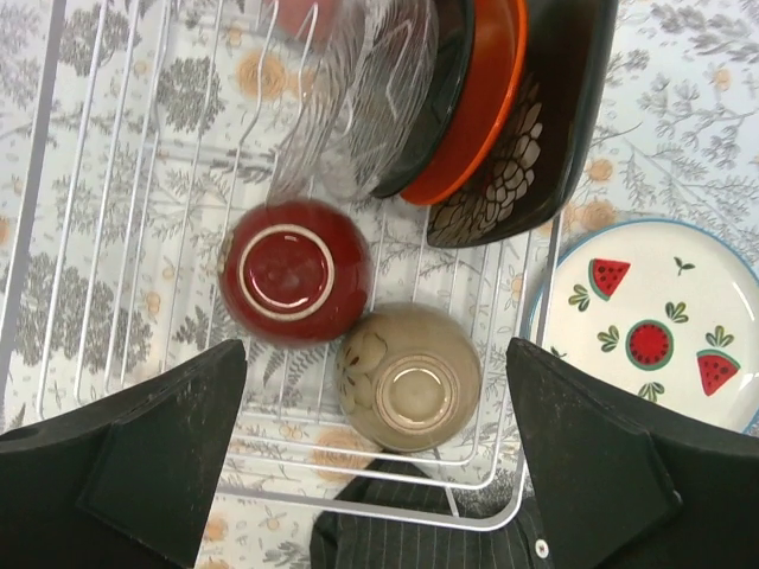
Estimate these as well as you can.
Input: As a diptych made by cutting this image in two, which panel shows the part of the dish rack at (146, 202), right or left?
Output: left
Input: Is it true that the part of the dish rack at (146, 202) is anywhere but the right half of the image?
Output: yes
